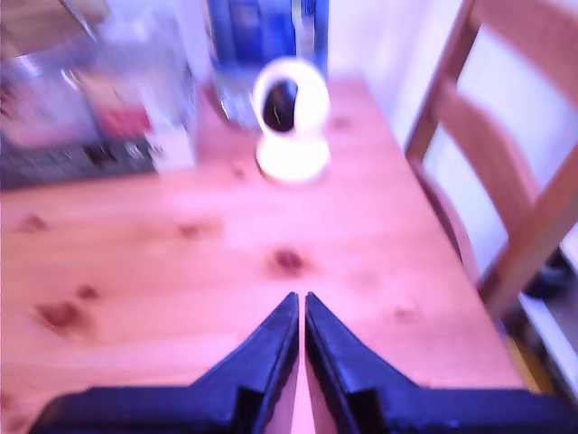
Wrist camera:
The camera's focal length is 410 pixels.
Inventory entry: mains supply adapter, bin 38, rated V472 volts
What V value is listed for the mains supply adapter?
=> The listed value is V472 volts.
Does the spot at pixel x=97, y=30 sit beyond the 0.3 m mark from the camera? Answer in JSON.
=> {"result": true}
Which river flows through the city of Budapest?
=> The Danube flows through Budapest.
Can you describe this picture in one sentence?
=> A blurry view of a wooden table with dark knots, with a small white rounded device with a black front, clear containers and a blue container at the back, a wooden chair on the right, and dark gripper fingers in the foreground.
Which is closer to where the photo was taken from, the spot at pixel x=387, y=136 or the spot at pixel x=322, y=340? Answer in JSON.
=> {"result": "spot at pixel x=322, y=340"}
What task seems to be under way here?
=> Unclear; no task is evident
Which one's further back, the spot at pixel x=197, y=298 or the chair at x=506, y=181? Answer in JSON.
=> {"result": "chair at x=506, y=181"}
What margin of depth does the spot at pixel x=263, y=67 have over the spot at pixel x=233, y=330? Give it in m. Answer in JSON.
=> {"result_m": 0.156}
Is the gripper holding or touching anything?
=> No, the gripper doesn't appear to be holding or touching anything.
